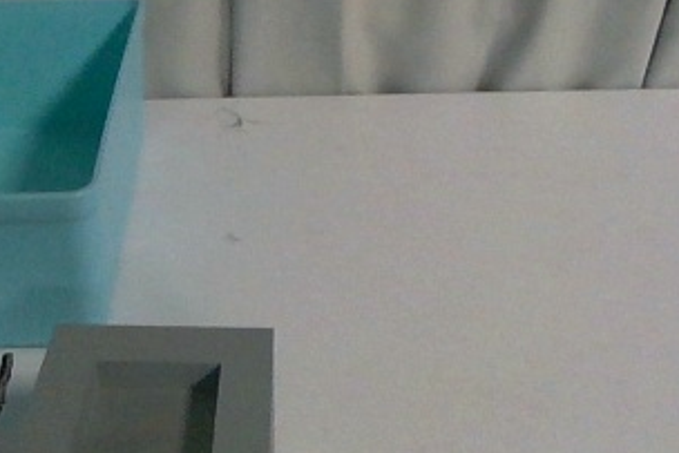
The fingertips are 26.3 cm off the table.
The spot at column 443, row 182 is 0.0 cm above the table.
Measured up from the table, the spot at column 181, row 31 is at 5.7 cm.
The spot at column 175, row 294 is 0.0 cm above the table.
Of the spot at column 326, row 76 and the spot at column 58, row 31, the spot at column 58, row 31 is higher.
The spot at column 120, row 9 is 9.6 cm above the table.
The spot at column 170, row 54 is 3.9 cm above the table.
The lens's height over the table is 33.4 cm.
